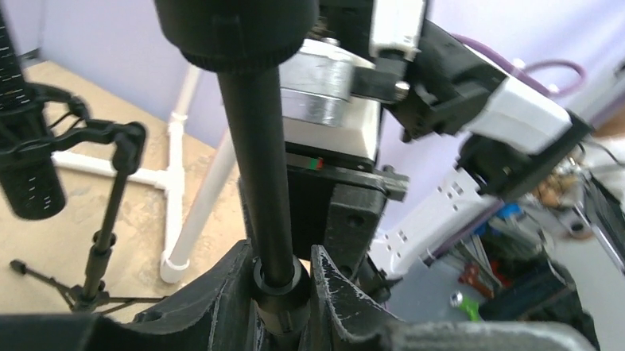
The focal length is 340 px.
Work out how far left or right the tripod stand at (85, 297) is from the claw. From here, 23 cm left.
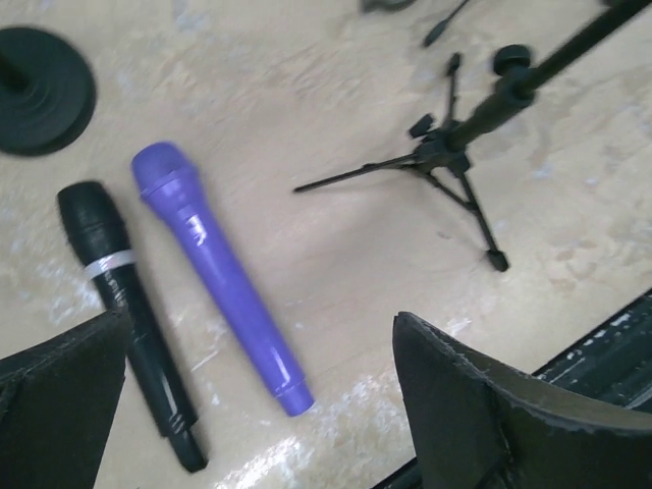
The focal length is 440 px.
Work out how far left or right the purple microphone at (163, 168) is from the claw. From here, 8 cm left.
